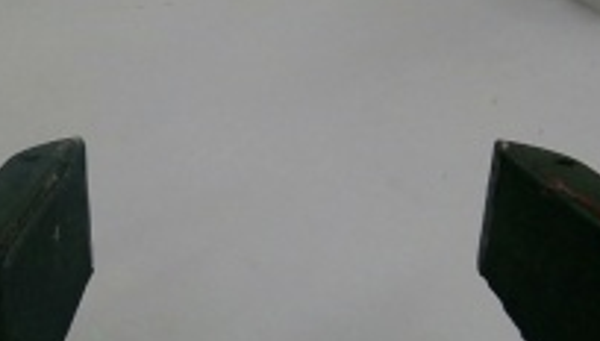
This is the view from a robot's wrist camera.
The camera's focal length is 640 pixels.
Query: Checking: how far is the surface at (x=1, y=119) from my camera right now?
Result: 23.0 centimetres
Query: Compare the surface at (x=80, y=198) with the surface at (x=125, y=286): which one is closer to the camera?
Result: the surface at (x=80, y=198)
Query: what is distance of the surface at (x=530, y=298) to the camera
Result: 9.5 centimetres
Query: Measure how far the surface at (x=30, y=301) and the surface at (x=530, y=298) are from each other.
Result: 6.8 centimetres
Query: What is the distance between the camera and the surface at (x=180, y=92)?
Result: 25.4 centimetres
Query: What's the z-distance of the surface at (x=269, y=251) from the camera?
Result: 20.2 centimetres
Query: Could you estimate how far the surface at (x=30, y=301) is from the camera?
Result: 7.5 centimetres
Query: What is the Euclidean distance between the surface at (x=269, y=251) and the surface at (x=1, y=119)?
Result: 11.6 centimetres
